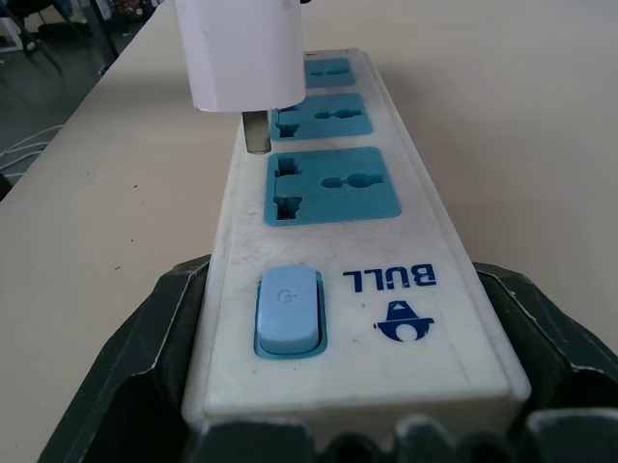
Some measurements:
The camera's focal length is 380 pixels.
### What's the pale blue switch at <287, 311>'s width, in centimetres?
1.1 centimetres

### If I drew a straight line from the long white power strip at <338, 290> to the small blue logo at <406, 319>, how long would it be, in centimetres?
1.3 centimetres

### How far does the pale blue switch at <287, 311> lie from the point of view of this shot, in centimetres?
6.8 centimetres

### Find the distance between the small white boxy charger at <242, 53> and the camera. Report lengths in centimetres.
7.5 centimetres

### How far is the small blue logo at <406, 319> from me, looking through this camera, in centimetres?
6.7 centimetres

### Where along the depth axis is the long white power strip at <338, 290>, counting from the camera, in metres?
0.073 metres

